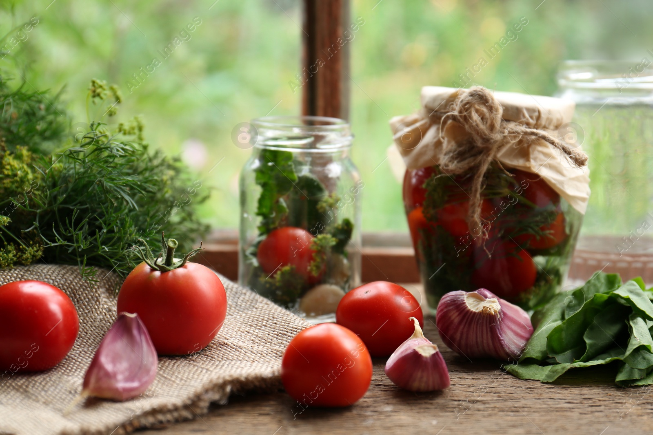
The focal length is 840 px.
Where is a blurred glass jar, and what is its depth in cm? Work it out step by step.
Location: (301, 214)
Endpoints: (297, 118), (303, 316)
Apparent size = √((303 − 297)² + (316 − 118)²) = 198 px
Physical size ≈ 13.5 cm
Depth = focal length × physical size / apparent size = 840 × 13.5 / 198 = 57.3 cm
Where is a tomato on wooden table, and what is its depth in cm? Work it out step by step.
Location: (176, 304)
Endpoints: (127, 275), (218, 330)
Apparent size = √((218 − 127)² + (330 − 275)²) = 106 px
Physical size ≈ 6.1 cm
Depth = focal length × physical size / apparent size = 840 × 6.1 / 106 = 48.3 cm
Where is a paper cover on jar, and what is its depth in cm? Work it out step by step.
Location: (515, 154)
Endpoints: (394, 117), (586, 166)
Apparent size = √((586 − 394)² + (166 − 117)²) = 198 px
Physical size ≈ 12.6 cm
Depth = focal length × physical size / apparent size = 840 × 12.6 / 198 = 53.5 cm
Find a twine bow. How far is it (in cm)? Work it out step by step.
Location: (488, 141)
Endpoints: (440, 133), (586, 155)
Apparent size = √((586 − 440)² + (155 − 133)²) = 148 px
Physical size ≈ 9.2 cm
Depth = focal length × physical size / apparent size = 840 × 9.2 / 148 = 52.2 cm
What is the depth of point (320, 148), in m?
0.58
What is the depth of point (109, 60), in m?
0.70
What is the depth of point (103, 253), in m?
0.53
